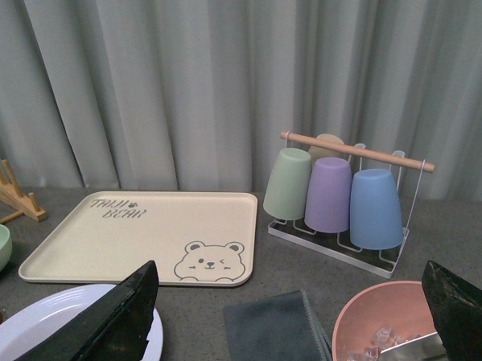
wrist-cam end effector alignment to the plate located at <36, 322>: 0.293 metres to the left / 0.274 metres down
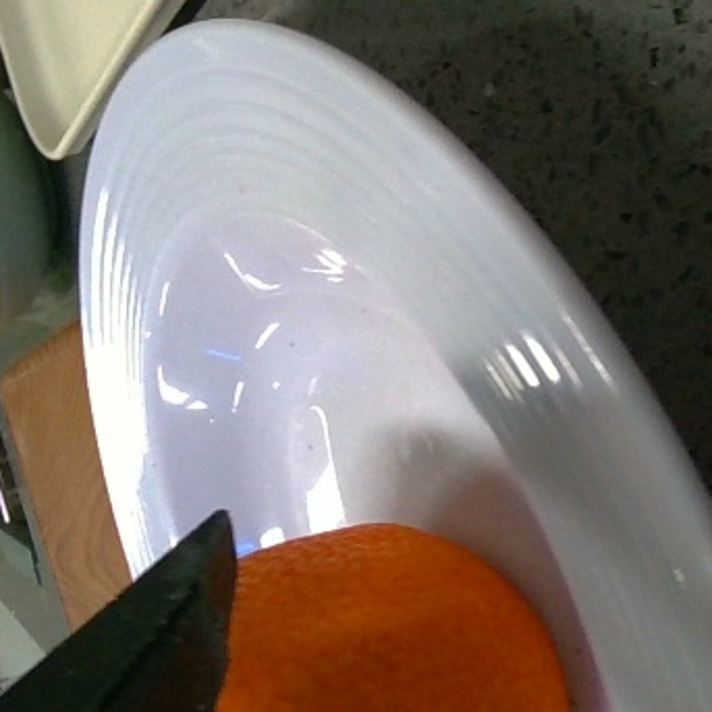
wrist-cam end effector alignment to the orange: 0.014 metres to the left / 0.028 metres down
